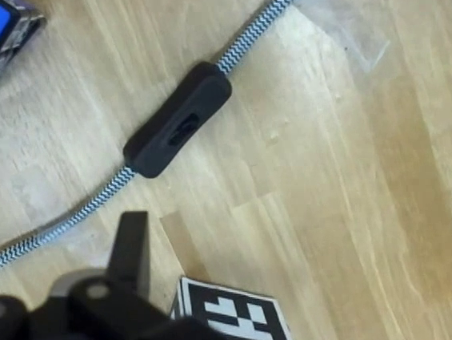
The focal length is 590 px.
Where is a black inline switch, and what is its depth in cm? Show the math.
Location: (199, 96)
Endpoints: (134, 168), (220, 72)
Size in the image = √((220 − 134)² + (168 − 72)²) = 129 px
Actual size ≈ 5.7 cm
Depth = focal length × actual size / size in the image = 590 × 5.7 / 129 = 26.1 cm
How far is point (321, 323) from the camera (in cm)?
32.0
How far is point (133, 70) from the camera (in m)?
0.269
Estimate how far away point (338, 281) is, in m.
0.312
